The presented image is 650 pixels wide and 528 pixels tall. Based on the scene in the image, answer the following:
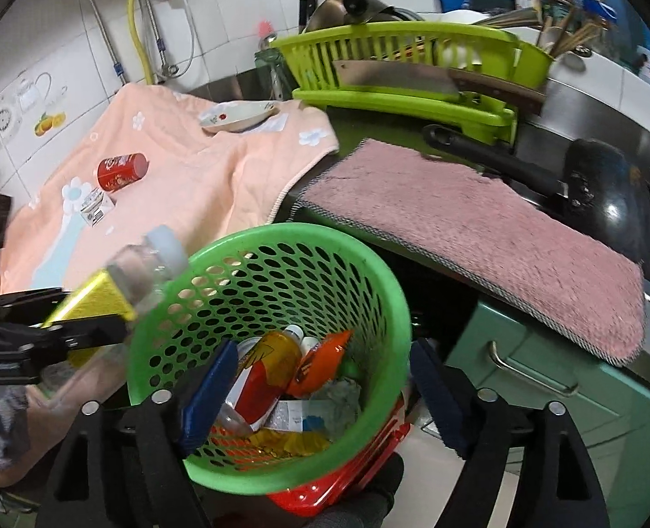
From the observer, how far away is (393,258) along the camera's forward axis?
0.828ft

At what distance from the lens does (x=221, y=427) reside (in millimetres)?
268

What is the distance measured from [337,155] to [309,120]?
0.09 meters

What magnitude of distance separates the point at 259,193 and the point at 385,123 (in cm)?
23.7

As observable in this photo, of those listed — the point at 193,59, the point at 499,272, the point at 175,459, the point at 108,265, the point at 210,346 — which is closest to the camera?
the point at 175,459

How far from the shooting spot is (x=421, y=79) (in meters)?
0.28

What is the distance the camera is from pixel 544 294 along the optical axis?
0.15m

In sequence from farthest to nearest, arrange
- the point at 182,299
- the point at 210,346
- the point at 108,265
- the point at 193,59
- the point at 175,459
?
the point at 193,59
the point at 210,346
the point at 182,299
the point at 108,265
the point at 175,459

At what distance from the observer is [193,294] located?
298mm

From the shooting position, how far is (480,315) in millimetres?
222

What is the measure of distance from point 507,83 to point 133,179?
650mm

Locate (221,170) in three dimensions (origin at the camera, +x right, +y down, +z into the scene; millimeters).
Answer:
(-135, -123, 321)

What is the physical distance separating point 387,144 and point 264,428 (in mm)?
395

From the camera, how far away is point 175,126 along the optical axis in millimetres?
492

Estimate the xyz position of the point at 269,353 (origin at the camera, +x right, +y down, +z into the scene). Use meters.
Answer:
(-0.069, 0.111, 0.320)

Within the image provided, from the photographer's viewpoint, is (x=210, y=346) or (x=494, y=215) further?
(x=210, y=346)

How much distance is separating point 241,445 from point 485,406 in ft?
0.98

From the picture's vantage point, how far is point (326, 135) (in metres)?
0.32

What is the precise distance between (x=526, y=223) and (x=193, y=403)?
271mm

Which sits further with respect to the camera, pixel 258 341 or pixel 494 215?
pixel 258 341

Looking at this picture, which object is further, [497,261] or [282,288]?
[282,288]

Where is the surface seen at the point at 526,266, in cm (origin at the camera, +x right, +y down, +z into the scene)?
(15.8, 0.1, 17.1)

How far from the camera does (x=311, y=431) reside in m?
0.28
